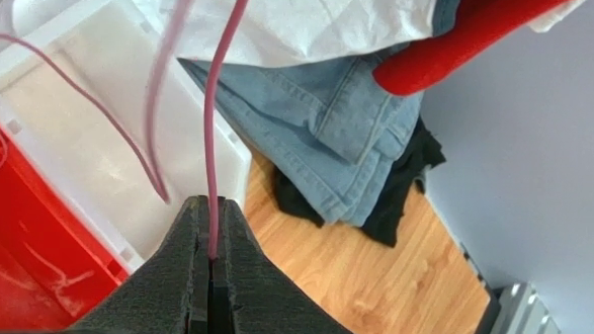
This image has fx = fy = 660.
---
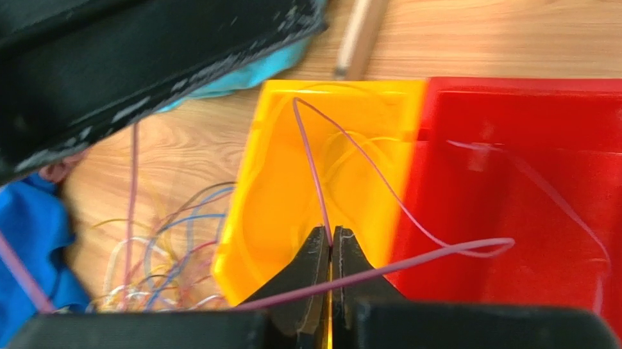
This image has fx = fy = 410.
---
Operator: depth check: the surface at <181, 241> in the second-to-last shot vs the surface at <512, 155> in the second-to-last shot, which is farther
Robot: surface at <512, 155> in the second-to-last shot
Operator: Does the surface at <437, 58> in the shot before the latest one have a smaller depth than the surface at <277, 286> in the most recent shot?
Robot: no
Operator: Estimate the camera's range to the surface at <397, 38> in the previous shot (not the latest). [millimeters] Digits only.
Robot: 457
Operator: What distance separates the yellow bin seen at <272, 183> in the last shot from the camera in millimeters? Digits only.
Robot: 304
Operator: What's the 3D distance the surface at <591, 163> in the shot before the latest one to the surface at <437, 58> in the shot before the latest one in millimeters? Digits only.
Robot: 236
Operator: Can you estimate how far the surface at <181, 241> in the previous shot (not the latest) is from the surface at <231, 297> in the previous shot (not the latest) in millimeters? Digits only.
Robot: 26
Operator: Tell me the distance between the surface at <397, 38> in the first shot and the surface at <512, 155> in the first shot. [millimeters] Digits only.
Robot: 263
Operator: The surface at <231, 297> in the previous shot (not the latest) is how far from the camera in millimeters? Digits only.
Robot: 89
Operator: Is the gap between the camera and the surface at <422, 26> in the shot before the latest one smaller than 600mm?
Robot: yes
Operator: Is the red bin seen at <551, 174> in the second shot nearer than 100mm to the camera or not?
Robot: no
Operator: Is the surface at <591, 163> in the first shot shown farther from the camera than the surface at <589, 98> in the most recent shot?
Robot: yes
